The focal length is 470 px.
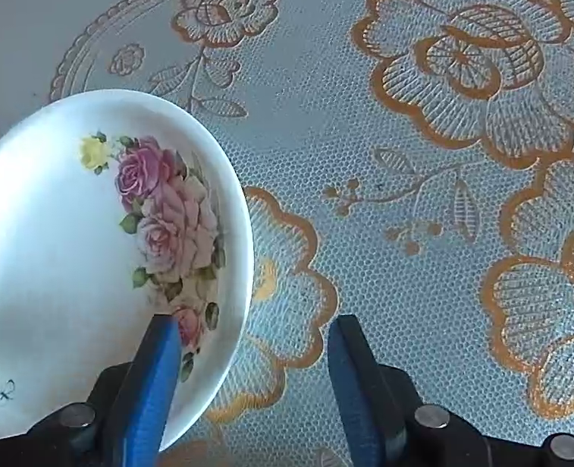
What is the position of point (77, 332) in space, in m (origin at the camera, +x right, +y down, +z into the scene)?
(-0.084, 0.042, 0.174)

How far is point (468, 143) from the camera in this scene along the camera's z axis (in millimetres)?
169

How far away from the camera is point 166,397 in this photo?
95 mm

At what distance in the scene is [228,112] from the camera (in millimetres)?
194

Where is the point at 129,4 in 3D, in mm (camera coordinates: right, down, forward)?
(-88, -128, 229)

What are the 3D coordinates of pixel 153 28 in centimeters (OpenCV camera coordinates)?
(-6.8, -10.6, 21.8)

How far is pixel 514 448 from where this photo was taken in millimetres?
77

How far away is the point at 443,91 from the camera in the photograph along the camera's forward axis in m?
0.177

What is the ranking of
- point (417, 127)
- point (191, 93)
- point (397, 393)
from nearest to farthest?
point (397, 393)
point (417, 127)
point (191, 93)

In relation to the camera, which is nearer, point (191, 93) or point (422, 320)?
point (422, 320)

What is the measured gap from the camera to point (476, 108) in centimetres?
17.2

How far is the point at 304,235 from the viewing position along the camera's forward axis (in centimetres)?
17.2

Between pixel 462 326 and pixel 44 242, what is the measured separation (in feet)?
0.571

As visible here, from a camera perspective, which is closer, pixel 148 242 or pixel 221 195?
pixel 221 195

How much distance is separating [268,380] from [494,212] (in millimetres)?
101

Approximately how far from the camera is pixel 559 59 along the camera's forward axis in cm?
17.1

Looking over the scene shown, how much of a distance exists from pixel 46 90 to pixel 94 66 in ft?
0.105

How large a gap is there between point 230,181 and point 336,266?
0.159 ft

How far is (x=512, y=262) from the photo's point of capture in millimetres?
154

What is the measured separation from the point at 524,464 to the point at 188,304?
124 millimetres

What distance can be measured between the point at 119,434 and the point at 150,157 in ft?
0.435

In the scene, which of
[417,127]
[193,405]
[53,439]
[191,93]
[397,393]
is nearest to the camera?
[53,439]

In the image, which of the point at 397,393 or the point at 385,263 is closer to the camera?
the point at 397,393
